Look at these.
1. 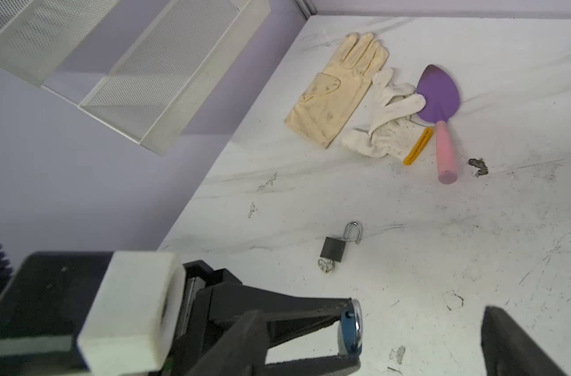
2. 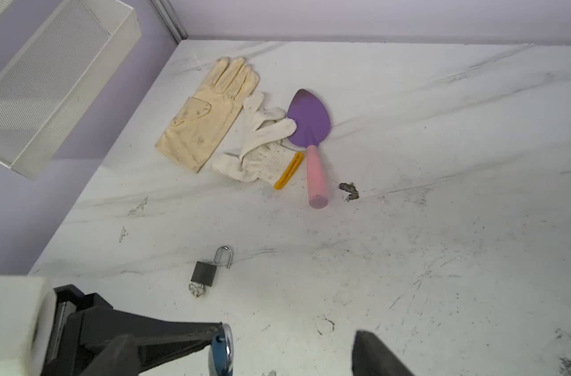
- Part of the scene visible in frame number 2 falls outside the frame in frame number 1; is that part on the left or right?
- right
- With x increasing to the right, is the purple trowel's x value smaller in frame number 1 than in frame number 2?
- no
